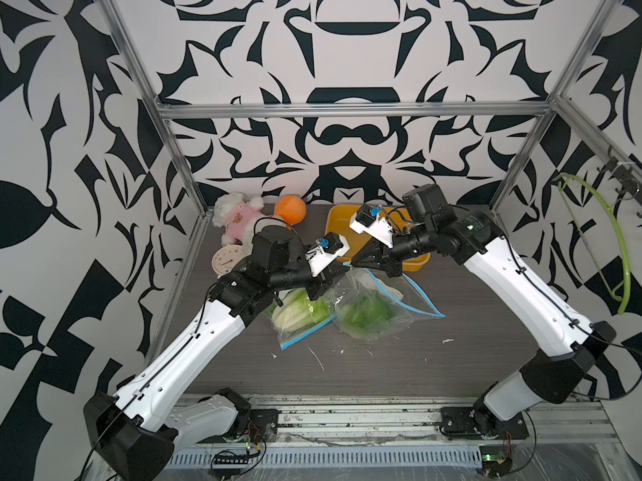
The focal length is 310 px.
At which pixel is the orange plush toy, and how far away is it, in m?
(291, 208), 1.122 m
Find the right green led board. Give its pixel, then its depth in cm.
(494, 458), 71.2 cm
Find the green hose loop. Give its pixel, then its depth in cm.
(625, 286), 67.5 cm
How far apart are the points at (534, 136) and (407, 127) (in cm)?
42.2
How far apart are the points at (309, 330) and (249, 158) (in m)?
0.644
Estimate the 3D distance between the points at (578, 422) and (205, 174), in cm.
134.8
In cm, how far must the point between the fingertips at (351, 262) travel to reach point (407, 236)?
14.1
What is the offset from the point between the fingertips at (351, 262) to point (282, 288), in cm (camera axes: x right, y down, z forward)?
-13.4, 4.2, -8.2
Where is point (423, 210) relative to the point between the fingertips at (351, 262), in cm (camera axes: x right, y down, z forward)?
12.2, -10.1, -11.1
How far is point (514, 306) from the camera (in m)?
0.470
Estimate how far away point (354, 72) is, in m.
0.890
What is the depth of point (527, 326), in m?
0.466
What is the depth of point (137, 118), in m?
0.882
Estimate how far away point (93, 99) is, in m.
0.715
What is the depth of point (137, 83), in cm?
85.8
